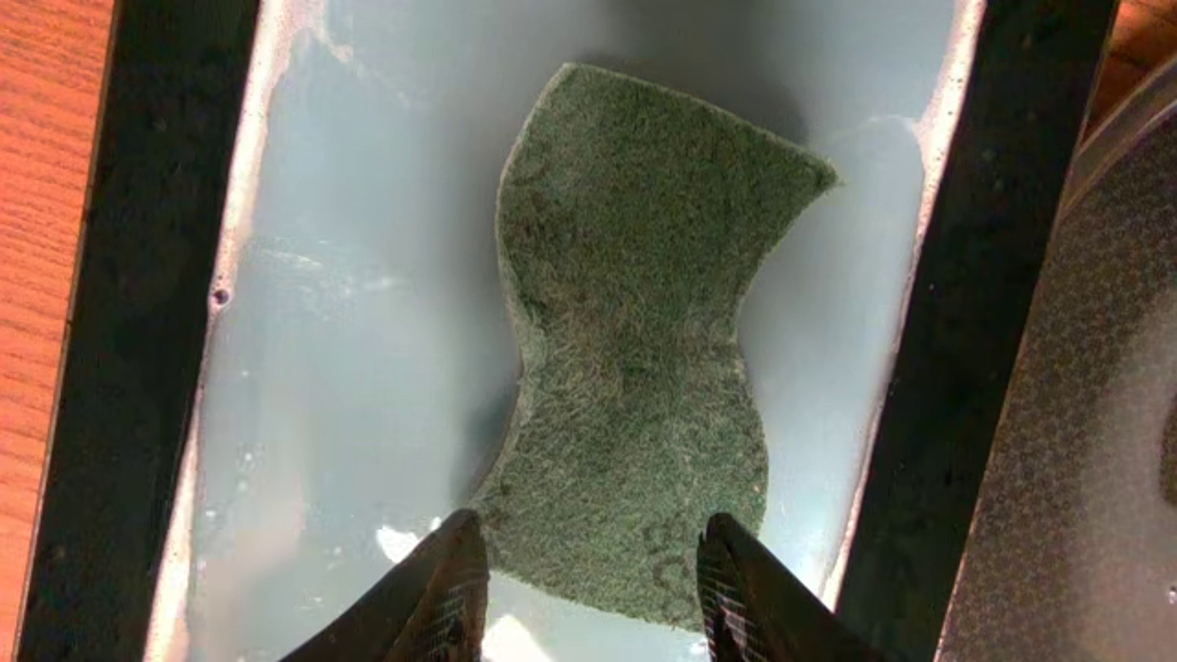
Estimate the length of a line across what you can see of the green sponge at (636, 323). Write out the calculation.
Physical size ≈ 11.4 cm
Endpoints: (577, 601), (686, 96)
Apparent size = √((686 − 577)² + (601 − 96)²) = 517 px
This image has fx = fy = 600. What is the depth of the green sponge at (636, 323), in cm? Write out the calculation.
Depth = focal length × physical size / apparent size = 600 × 11.4 / 517 = 13.2 cm
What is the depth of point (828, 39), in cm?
15.2
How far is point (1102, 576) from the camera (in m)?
0.176
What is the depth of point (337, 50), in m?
0.142
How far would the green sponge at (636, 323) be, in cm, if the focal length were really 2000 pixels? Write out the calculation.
Depth = focal length × physical size / apparent size = 2000 × 11.4 / 517 = 44.1 cm
